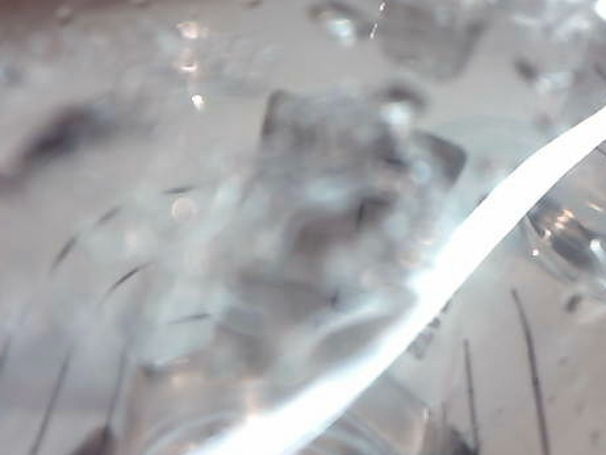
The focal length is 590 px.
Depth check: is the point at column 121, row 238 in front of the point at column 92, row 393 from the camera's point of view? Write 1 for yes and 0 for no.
0
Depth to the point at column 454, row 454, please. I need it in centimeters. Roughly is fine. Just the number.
16
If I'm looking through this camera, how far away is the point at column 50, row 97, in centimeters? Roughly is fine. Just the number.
25
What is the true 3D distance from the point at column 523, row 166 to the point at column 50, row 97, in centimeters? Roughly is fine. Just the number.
21
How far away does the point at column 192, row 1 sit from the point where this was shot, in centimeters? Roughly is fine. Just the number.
32
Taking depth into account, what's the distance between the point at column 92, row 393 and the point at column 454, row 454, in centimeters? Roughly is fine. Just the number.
10
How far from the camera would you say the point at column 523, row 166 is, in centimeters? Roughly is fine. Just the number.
27
